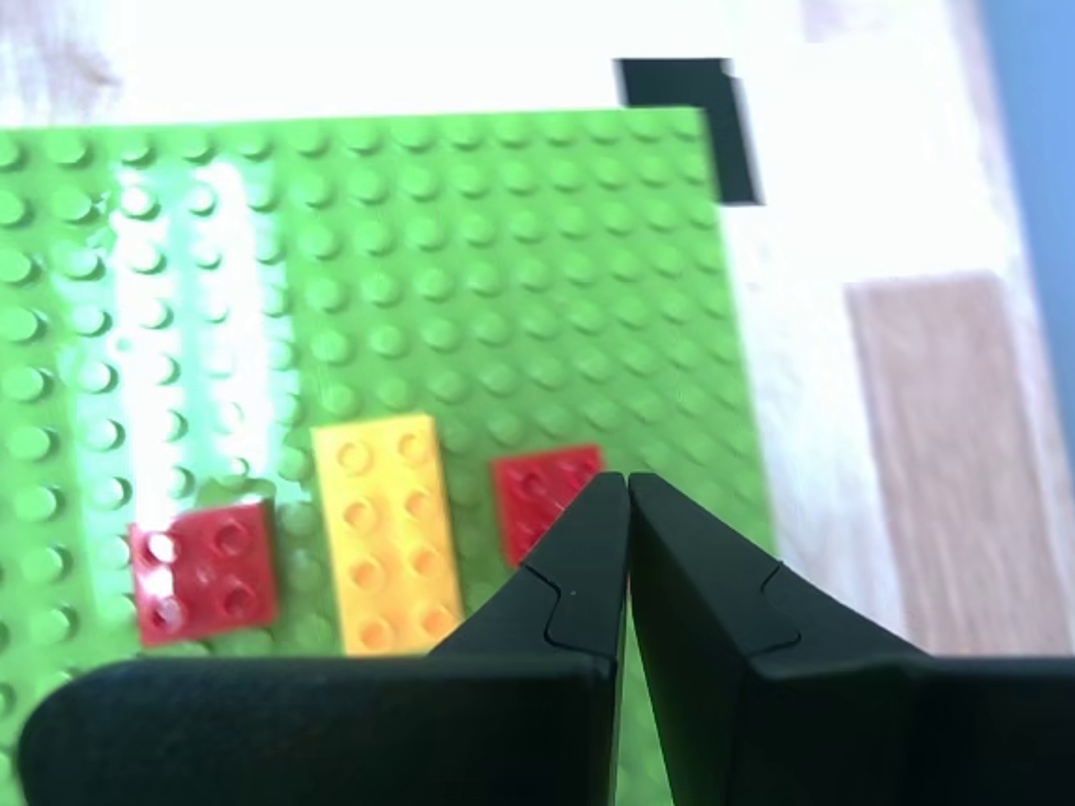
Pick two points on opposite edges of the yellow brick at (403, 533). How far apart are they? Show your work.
Real size ≈ 3.2 cm
Endpoints: (329, 545), (449, 527)
Size in pixels = √((449 − 329)² + (545 − 527)²) = 121 px
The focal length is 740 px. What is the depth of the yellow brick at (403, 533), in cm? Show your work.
Depth = focal length × real size ÷ size in pixels = 740 × 3.2 ÷ 121 = 19.6 cm
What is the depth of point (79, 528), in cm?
19.8
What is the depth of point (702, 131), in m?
0.265
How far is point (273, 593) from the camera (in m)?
0.196
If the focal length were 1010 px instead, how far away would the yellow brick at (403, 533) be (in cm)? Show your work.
Depth = focal length × real size ÷ size in pixels = 1010 × 3.2 ÷ 121 = 26.7 cm
